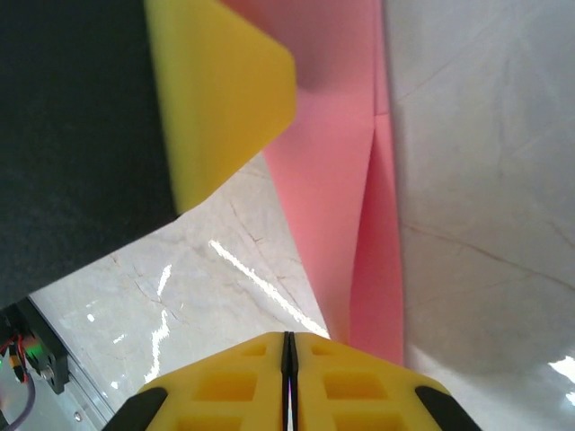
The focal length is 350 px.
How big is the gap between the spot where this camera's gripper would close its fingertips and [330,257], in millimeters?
28

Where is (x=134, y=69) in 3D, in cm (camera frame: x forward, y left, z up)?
(4.8, 2.0, 2.0)

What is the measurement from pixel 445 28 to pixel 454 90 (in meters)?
0.012

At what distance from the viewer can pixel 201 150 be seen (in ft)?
0.184

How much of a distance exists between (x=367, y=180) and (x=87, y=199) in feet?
0.201

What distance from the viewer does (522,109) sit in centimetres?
6.5

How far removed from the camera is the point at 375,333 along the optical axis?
9.9 centimetres

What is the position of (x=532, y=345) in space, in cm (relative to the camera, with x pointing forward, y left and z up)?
(7.7, -5.5, -2.8)

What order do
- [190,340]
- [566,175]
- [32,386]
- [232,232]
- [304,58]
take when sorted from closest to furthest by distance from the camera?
[566,175], [304,58], [232,232], [190,340], [32,386]

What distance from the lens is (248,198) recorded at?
11.6 cm

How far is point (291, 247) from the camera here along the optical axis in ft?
0.363

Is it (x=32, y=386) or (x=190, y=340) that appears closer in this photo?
(x=190, y=340)

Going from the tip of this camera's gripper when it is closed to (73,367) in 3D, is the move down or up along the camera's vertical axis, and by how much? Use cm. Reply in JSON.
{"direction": "down", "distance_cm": 9.9}

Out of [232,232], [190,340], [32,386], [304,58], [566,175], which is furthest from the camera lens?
[32,386]

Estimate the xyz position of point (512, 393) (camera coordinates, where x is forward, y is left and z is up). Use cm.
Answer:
(8.2, -5.4, -4.2)

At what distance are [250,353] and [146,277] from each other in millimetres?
113

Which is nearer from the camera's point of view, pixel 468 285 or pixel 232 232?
pixel 468 285

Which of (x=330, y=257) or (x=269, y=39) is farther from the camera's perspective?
(x=330, y=257)

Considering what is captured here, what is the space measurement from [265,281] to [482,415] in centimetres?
7.2

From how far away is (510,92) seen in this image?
0.215ft

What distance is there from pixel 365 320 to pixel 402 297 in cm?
1.4

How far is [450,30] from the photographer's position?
0.068 metres

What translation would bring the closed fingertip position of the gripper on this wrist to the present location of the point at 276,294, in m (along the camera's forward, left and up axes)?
(0.029, 0.004, 0.008)

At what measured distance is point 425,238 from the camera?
0.275ft

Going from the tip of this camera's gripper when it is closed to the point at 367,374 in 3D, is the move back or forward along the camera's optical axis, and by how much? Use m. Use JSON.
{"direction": "back", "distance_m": 0.024}

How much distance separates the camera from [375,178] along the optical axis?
0.086 meters
